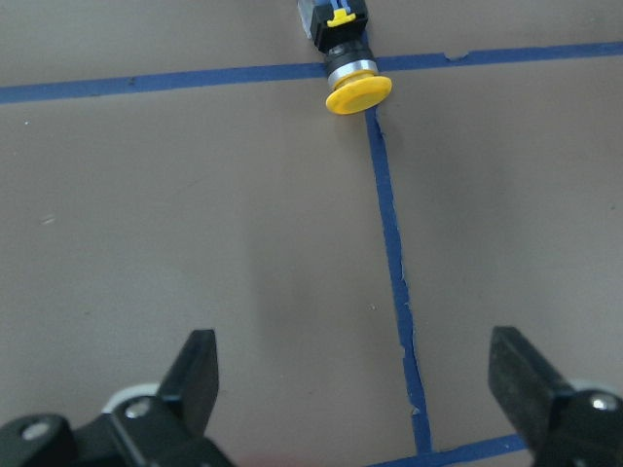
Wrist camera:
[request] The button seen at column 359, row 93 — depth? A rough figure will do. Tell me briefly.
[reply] The distance between the lens and the button seen at column 359, row 93 is 25 cm.
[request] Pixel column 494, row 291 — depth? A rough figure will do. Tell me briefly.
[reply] The distance between the lens and pixel column 494, row 291 is 27 cm.
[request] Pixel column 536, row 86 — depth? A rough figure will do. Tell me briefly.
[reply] The distance between the lens and pixel column 536, row 86 is 30 cm.
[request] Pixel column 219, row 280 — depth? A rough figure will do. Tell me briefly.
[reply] The distance between the lens and pixel column 219, row 280 is 25 cm.
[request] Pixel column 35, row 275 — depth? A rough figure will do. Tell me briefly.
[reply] The distance between the lens and pixel column 35, row 275 is 24 cm.
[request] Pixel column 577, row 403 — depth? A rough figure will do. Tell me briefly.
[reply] The distance between the lens and pixel column 577, row 403 is 10 cm.
